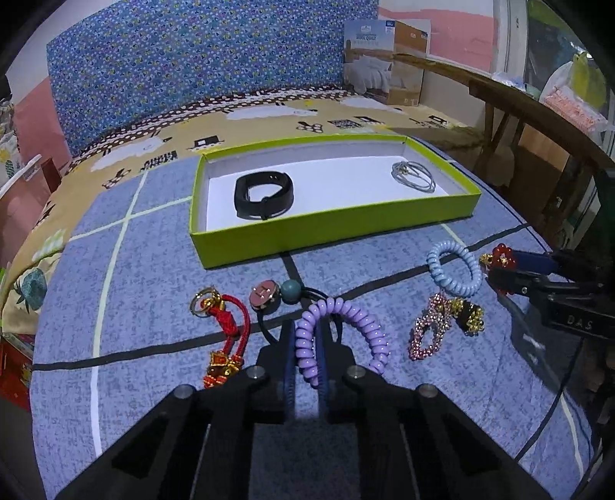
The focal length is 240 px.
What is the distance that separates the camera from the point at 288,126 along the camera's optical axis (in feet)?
2.071

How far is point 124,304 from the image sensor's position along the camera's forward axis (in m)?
0.134

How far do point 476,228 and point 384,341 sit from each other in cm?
17.6

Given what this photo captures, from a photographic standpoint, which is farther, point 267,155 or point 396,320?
point 267,155

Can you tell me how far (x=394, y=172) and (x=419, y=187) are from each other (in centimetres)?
3.7

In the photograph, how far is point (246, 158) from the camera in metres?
0.256

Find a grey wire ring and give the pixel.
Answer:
(414, 177)

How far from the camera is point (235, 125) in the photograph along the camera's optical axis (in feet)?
2.184

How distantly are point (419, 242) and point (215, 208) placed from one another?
187 millimetres

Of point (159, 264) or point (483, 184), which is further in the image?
point (483, 184)

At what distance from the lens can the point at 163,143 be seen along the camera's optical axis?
59.0cm

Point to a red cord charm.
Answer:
[227, 331]

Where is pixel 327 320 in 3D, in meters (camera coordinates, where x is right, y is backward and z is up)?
(0.010, -0.113, -0.034)

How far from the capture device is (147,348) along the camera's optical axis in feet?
0.370

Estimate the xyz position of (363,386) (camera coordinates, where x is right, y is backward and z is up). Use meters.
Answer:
(0.018, -0.065, -0.043)

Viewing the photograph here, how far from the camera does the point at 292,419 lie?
0.093 metres

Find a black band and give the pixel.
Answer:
(265, 194)

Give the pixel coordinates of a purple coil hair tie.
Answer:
[369,327]

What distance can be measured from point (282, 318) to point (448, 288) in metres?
0.117

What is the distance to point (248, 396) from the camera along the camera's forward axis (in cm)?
6.1

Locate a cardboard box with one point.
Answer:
[384, 61]

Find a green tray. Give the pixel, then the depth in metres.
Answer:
(334, 235), 0.174 metres

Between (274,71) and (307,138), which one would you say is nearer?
(307,138)
